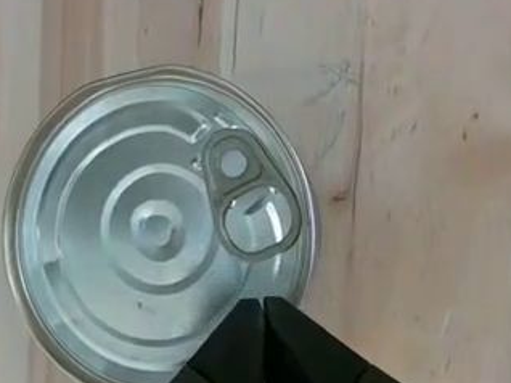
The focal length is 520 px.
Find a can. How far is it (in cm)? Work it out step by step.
Pixel: (164, 222)
Edge pixels: (19, 305), (284, 134)
Size in the image = √((284 − 19)² + (305 − 134)²) = 315 px
True size ≈ 8.3 cm
Depth = focal length × true size / size in the image = 520 × 8.3 / 315 = 13.7 cm
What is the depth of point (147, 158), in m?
0.134
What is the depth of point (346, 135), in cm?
15.9
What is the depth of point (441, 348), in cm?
15.0
